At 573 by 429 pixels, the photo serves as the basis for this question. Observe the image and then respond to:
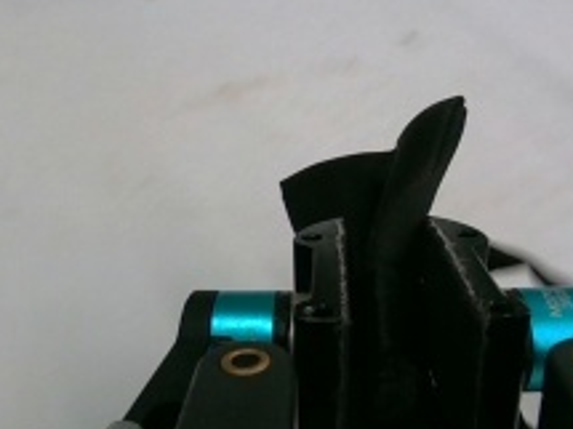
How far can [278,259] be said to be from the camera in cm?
18.8

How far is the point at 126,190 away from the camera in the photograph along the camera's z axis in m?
0.202

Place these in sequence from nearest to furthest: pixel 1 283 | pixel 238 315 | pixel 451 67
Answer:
1. pixel 238 315
2. pixel 1 283
3. pixel 451 67

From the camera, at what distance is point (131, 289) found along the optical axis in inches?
6.80

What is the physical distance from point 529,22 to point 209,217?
0.270m

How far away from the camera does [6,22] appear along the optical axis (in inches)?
10.62

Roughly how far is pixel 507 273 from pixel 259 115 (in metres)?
0.117

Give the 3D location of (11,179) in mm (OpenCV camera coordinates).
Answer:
(-91, -11, 199)

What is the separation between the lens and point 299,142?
0.235 metres

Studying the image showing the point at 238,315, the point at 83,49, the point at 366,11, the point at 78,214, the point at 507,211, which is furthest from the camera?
the point at 366,11

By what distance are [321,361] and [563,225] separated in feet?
0.585

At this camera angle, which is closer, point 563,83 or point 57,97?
point 57,97

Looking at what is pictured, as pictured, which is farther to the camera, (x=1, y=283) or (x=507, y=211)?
(x=507, y=211)

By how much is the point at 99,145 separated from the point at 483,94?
182mm

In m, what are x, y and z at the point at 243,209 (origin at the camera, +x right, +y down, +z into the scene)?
(-0.014, -0.002, 0.203)

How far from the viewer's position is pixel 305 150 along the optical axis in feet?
0.762

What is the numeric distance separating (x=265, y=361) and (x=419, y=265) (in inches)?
1.73

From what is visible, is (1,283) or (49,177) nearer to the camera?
(1,283)

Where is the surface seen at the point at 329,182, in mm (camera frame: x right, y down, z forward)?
(9, -7, 125)

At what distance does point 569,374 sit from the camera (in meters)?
0.062

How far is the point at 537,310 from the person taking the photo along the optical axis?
8.0 cm

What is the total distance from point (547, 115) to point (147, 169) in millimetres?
193

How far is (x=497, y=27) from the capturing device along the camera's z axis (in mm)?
346
